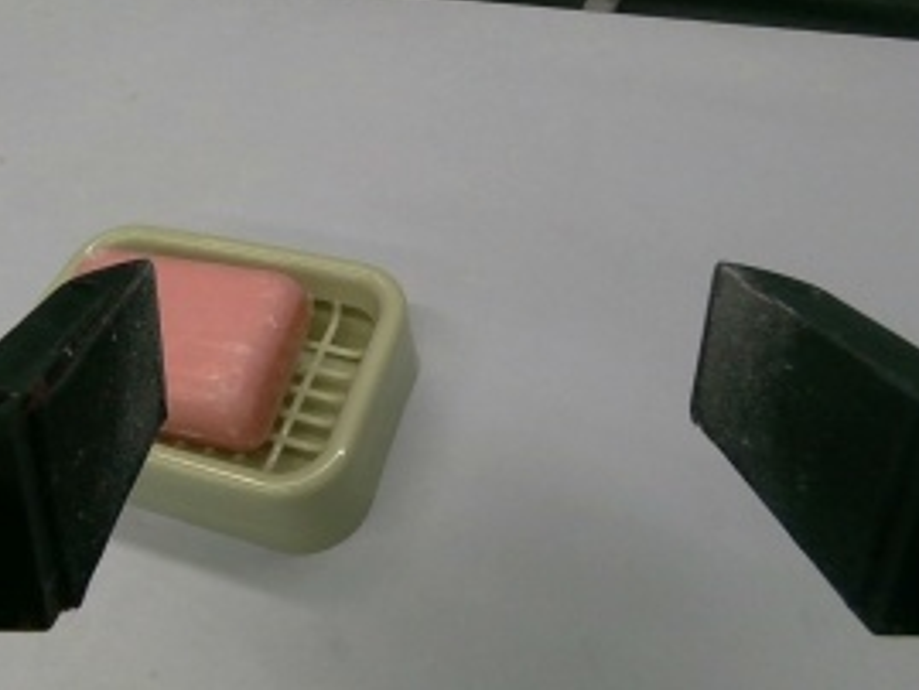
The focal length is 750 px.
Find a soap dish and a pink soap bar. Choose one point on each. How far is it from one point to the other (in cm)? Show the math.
Soap dish: pixel (281, 493), depth: about 19.2 cm
Pink soap bar: pixel (230, 305), depth: about 21.7 cm
Offset in the image plane: about 5.1 cm
Depth offset = 21.7 - 19.2 = 2.5 cm
Total distance = sqrt(offset in the image plane^2 + depth offset^2) = sqrt(5.1^2 + 2.5^2) = 5.7 cm
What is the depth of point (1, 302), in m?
0.29
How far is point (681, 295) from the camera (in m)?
0.26
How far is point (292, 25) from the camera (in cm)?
41.0
